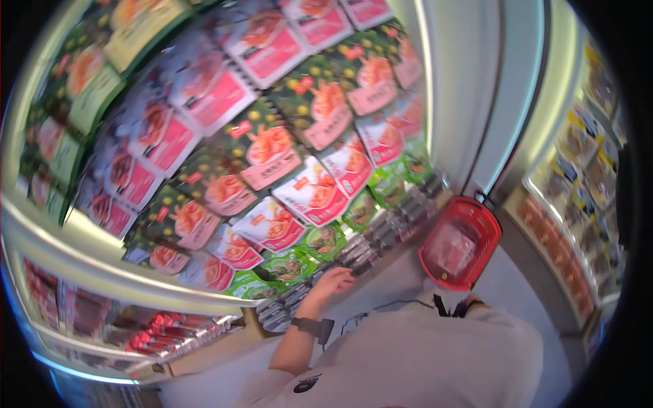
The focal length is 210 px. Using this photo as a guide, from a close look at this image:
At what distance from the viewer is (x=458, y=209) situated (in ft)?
3.235

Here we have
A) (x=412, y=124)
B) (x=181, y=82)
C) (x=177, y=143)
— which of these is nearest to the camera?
(x=181, y=82)

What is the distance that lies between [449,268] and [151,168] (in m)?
1.489

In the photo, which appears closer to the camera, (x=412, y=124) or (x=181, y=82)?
(x=181, y=82)

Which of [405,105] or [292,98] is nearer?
[292,98]

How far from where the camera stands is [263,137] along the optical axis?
1.614 feet

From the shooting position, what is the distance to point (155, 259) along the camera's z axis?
0.527m

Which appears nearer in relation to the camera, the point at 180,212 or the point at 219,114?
the point at 219,114

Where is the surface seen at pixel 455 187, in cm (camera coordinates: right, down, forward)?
(86.8, -7.5, 107.9)

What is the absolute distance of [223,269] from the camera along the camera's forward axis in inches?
31.42

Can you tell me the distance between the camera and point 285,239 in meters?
0.767

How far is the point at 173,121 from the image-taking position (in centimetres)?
38.4

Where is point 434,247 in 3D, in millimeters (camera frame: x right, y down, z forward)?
(692, 274, 1051)

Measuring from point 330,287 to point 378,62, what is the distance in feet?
2.053

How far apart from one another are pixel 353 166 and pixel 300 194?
8.09 inches

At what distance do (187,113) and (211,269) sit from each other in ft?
1.998

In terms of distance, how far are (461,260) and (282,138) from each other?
3.921ft

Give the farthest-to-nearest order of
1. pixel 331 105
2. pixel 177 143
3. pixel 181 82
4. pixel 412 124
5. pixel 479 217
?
1. pixel 479 217
2. pixel 412 124
3. pixel 331 105
4. pixel 177 143
5. pixel 181 82

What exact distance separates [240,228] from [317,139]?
37.1cm

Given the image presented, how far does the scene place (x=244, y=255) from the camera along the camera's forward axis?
769mm

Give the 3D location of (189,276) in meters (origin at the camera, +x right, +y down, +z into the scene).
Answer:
(-0.486, 0.298, 0.674)

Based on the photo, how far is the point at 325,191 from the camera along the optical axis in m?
0.685

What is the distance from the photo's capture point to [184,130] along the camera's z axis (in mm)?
413
